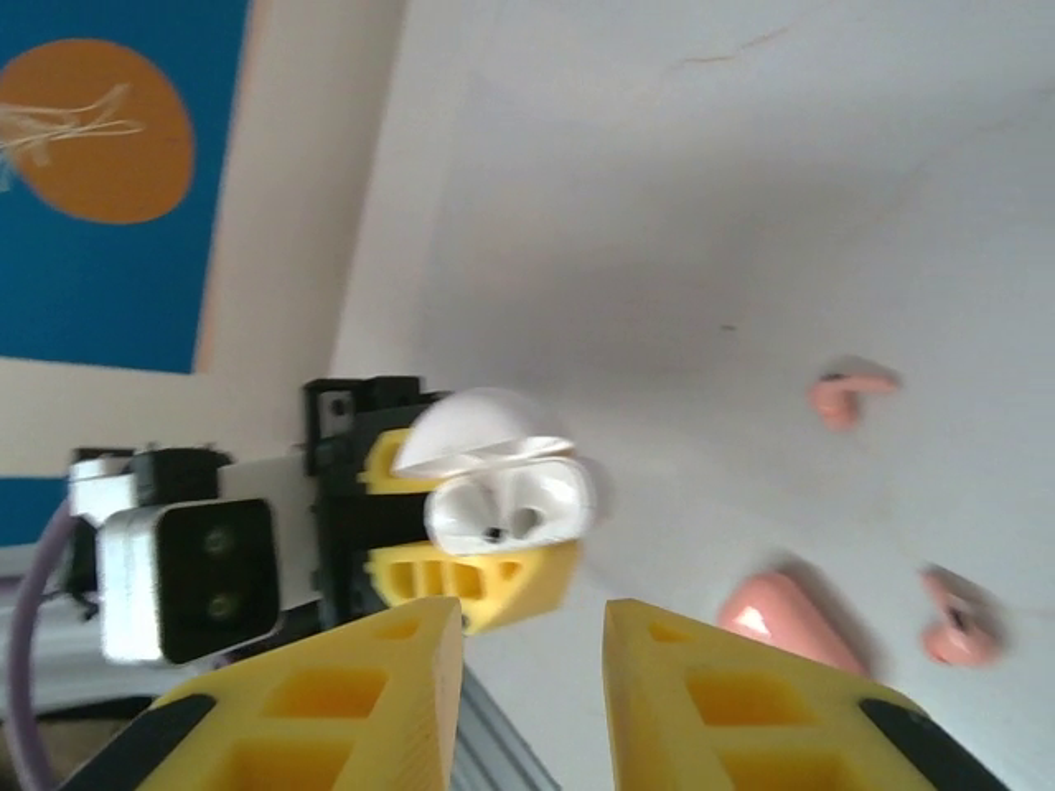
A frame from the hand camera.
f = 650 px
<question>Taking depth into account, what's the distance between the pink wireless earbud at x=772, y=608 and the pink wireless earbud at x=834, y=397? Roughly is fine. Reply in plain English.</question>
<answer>Going straight from the pink wireless earbud at x=772, y=608 to the pink wireless earbud at x=834, y=397 covers 9cm.</answer>
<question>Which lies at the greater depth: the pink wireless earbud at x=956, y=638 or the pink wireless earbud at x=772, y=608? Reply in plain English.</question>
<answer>Of the pink wireless earbud at x=956, y=638 and the pink wireless earbud at x=772, y=608, the more remote from the camera is the pink wireless earbud at x=772, y=608.</answer>
